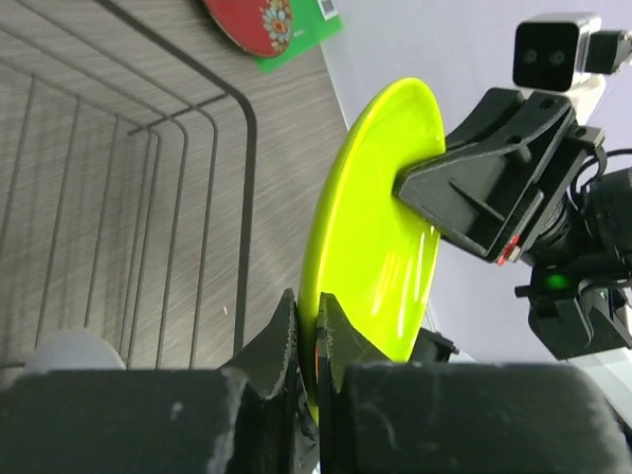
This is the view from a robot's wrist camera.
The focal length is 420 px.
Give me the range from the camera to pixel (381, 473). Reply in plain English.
Looks like 33 mm.

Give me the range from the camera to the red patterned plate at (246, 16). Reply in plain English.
Looks like 490 mm.

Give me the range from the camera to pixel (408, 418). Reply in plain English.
Looks like 32 mm.

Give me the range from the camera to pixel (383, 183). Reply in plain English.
Looks like 197 mm.

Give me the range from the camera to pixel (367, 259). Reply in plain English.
Looks like 204 mm.

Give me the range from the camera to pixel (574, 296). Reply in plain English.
Looks like 294 mm.

